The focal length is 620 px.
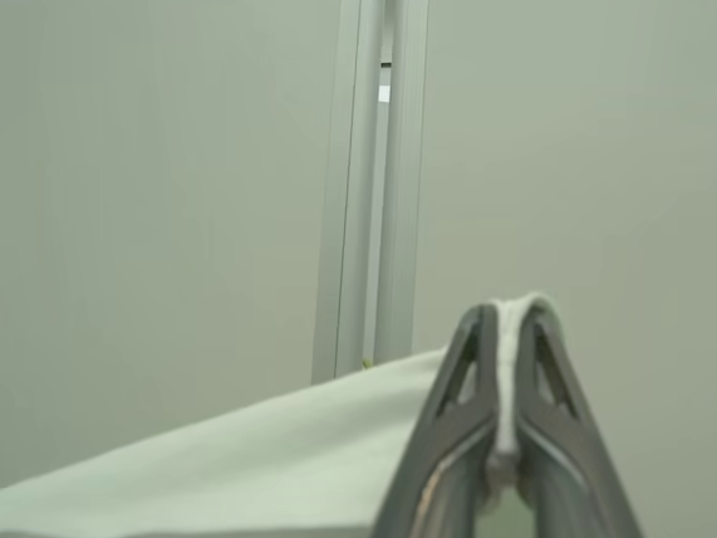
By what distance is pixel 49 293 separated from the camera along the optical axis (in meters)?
0.62

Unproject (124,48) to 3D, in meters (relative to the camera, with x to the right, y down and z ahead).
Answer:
(-0.215, -0.210, 0.659)

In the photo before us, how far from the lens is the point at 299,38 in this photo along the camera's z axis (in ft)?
1.99

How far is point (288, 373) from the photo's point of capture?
545 mm

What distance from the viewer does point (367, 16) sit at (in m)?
0.57

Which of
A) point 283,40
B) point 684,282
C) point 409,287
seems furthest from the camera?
point 283,40

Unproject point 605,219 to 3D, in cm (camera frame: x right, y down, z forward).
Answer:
(19.9, -4.2, 47.4)

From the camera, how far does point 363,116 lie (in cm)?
56.3

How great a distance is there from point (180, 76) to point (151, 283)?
197 mm

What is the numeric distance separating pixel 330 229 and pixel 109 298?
0.671 feet

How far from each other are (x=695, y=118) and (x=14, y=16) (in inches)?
25.92

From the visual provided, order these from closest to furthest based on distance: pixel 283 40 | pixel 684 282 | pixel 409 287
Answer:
pixel 684 282, pixel 409 287, pixel 283 40

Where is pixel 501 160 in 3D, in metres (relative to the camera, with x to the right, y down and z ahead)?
(0.120, -0.093, 0.515)

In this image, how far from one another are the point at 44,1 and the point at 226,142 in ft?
0.83

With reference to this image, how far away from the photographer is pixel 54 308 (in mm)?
618

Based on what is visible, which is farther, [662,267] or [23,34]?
[23,34]

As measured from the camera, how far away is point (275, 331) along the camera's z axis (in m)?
0.56

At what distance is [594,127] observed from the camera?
19.11 inches

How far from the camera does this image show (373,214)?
21.86 inches

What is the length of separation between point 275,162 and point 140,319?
18.0 cm

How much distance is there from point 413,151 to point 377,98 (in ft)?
0.22

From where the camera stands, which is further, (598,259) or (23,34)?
(23,34)

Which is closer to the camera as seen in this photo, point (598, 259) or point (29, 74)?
point (598, 259)
